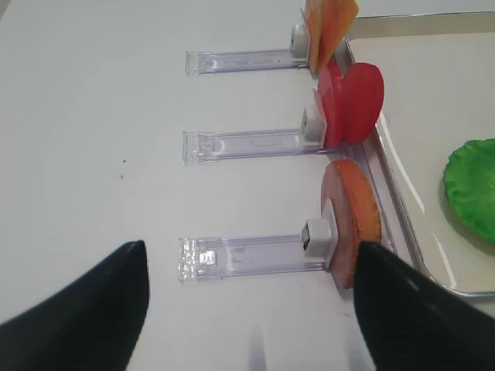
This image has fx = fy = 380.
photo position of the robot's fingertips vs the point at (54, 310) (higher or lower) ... Higher.
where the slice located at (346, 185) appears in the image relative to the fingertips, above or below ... Above.
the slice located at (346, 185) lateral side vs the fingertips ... Right.
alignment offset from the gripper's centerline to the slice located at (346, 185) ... 6.8 centimetres to the right, 3.6 centimetres down.
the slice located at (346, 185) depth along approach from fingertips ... 13.5 centimetres.
